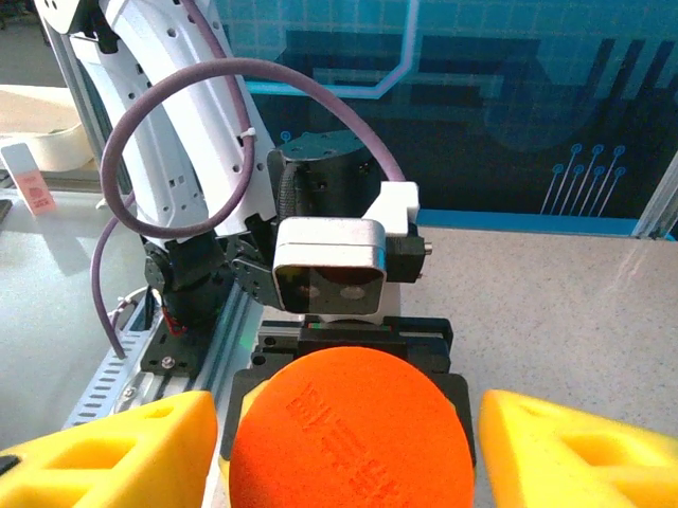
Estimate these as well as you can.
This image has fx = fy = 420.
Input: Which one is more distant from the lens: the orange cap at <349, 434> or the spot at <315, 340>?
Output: The spot at <315, 340>
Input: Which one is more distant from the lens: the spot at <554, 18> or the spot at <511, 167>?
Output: The spot at <511, 167>
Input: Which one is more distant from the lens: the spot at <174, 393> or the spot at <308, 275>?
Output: The spot at <174, 393>
